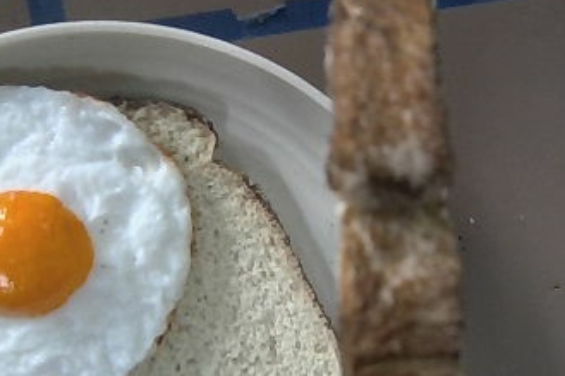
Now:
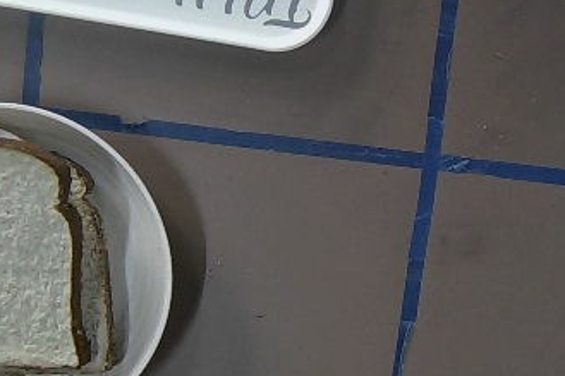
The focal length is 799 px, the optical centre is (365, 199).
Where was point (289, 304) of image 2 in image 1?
out of view
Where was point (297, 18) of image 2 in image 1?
out of view
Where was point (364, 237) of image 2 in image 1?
out of view
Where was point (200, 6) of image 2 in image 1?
out of view
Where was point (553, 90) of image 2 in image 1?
out of view
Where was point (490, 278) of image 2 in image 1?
out of view
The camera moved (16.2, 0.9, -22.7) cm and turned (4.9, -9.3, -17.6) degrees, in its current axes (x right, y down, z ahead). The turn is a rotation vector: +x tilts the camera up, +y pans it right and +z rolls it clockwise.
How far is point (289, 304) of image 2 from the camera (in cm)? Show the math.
In image 1: out of view, so can't triangulate
Depth by eye ~ 49.4 cm
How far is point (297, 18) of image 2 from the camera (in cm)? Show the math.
In image 1: out of view, so can't triangulate
Depth by eye ~ 47.4 cm
